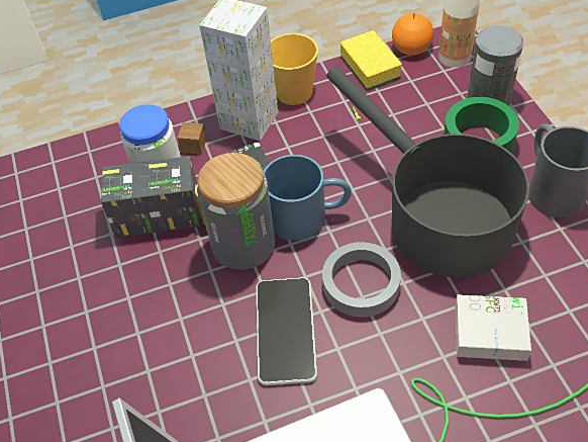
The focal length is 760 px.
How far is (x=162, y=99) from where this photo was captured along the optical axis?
241.3 centimetres

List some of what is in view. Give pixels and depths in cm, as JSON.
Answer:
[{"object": "mug", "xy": [298, 184], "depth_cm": 108.0}, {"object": "sponge", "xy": [371, 61], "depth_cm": 121.7}, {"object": "block", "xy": [192, 138], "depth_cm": 113.9}]

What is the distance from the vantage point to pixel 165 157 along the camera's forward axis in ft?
3.481

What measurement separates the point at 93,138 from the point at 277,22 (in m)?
1.533

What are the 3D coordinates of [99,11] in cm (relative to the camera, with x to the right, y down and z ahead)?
(-69.2, -74.4, 271.4)

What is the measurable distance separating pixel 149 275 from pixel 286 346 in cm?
22.2

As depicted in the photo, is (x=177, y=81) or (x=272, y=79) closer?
(x=272, y=79)

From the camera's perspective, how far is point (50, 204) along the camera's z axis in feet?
3.676

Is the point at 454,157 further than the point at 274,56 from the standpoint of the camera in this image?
No

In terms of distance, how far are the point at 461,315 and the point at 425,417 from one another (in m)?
0.133

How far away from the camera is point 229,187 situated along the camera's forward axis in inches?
36.45

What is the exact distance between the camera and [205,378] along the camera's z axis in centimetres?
93.2

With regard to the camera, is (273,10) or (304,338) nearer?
(304,338)

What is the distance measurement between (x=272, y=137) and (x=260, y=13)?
0.671 feet

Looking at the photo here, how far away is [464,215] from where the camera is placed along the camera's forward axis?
1055mm

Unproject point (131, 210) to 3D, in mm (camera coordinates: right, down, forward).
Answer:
(-220, -14, 1032)

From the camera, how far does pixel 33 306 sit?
3.321 ft

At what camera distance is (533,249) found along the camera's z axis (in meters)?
1.019
